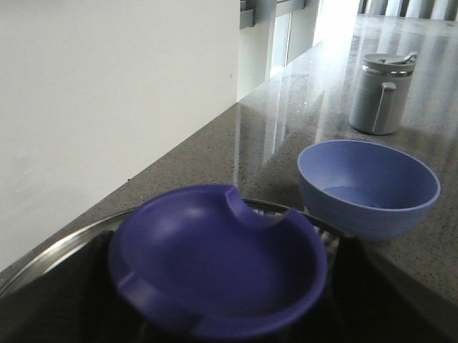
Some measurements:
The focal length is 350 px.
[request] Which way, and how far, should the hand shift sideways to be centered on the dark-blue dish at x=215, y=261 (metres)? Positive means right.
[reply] -0.004
